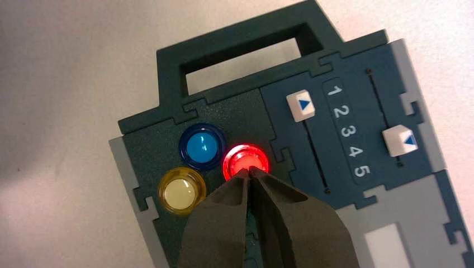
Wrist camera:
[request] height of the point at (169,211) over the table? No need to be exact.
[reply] Approximately 9cm
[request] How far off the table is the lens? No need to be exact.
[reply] Approximately 25cm
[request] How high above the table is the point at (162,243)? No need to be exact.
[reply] Approximately 9cm
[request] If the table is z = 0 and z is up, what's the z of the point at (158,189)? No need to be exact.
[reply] Approximately 9cm
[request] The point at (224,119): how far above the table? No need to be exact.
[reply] Approximately 9cm
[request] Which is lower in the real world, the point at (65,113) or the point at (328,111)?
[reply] The point at (65,113)
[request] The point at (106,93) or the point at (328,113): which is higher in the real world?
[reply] The point at (328,113)
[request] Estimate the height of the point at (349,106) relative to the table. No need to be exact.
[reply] Approximately 9cm
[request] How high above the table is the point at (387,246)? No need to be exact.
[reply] Approximately 9cm
